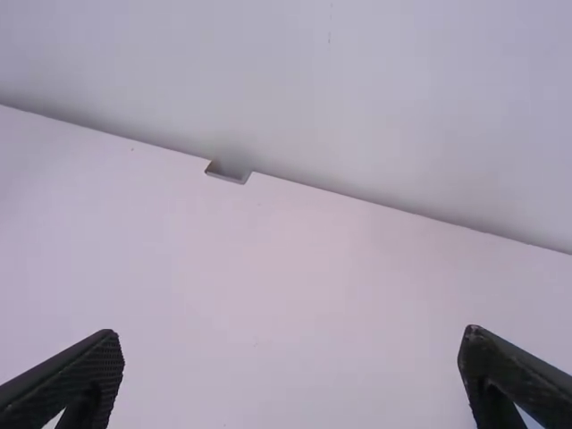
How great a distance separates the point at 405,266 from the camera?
43.1 centimetres

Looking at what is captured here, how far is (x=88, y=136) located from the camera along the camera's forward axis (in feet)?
1.807

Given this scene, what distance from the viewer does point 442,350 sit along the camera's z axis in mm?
366

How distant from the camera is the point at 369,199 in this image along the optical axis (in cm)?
52.2

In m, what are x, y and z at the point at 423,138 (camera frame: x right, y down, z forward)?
(0.165, -0.098, 0.424)

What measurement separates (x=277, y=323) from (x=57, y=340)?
0.223 meters

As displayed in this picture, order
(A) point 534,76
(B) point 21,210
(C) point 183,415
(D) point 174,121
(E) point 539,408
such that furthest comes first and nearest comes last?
(D) point 174,121 → (B) point 21,210 → (A) point 534,76 → (C) point 183,415 → (E) point 539,408

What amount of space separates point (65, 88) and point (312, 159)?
40.9 centimetres

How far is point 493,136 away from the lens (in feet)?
1.296

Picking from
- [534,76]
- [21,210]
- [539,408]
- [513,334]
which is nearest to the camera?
[539,408]

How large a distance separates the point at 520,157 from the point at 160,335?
0.447 m

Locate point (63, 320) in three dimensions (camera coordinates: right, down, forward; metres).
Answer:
(-0.233, 0.106, 0.362)

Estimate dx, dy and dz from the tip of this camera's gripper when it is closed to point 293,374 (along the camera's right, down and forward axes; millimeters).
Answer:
(6, 118, 248)

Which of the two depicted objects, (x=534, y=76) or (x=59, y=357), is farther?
(x=534, y=76)

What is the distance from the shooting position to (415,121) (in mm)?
413

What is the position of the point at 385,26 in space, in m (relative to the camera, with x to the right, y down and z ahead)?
(0.099, -0.192, 0.348)

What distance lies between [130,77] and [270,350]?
0.417 m

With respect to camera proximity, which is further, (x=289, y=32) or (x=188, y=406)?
(x=289, y=32)

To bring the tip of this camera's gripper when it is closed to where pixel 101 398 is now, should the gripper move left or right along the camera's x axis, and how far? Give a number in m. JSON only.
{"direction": "left", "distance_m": 0.046}

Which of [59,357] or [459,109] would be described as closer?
[59,357]

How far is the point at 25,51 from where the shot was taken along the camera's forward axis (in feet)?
1.703

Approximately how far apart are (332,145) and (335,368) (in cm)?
27.8

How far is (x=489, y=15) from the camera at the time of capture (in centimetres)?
31.5

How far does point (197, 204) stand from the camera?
47.4 centimetres

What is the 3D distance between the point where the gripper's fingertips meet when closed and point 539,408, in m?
0.055

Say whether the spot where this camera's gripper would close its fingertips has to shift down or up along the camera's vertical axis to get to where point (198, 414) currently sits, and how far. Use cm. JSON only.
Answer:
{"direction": "down", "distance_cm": 14.3}

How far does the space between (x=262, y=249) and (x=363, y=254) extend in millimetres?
126
